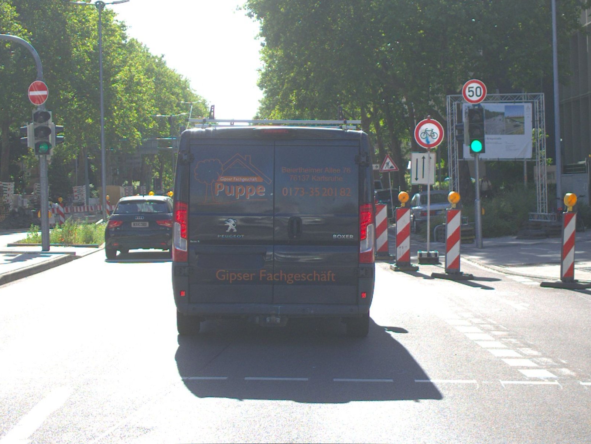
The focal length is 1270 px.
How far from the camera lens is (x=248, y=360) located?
1161 cm

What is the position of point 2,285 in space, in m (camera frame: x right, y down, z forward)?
(-4.74, 1.01, 20.44)

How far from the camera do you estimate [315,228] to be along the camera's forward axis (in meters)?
12.1

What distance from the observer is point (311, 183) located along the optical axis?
39.8 ft

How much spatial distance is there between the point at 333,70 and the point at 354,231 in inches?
1581

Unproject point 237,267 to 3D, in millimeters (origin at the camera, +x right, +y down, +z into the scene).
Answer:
(-559, 433, 12154)

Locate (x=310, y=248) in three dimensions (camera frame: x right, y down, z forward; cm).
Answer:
(14, 25, 1208)

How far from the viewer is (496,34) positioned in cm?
4605

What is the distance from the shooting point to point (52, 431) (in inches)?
323

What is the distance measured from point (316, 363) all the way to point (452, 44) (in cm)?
4395

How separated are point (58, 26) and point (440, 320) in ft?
207

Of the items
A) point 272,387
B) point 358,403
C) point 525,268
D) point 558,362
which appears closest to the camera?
point 358,403

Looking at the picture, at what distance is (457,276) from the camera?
21.9 metres

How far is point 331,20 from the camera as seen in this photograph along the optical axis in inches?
1897

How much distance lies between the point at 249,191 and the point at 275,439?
441 centimetres

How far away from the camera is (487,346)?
12.9 m

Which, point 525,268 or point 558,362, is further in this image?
point 525,268

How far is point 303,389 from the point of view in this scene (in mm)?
9982

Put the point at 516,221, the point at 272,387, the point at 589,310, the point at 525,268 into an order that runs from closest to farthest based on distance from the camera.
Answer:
the point at 272,387, the point at 589,310, the point at 525,268, the point at 516,221

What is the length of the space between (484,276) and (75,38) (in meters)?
57.4

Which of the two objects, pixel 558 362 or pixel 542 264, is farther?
pixel 542 264

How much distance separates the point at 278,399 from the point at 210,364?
6.47 ft

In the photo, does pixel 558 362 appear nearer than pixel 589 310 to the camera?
Yes
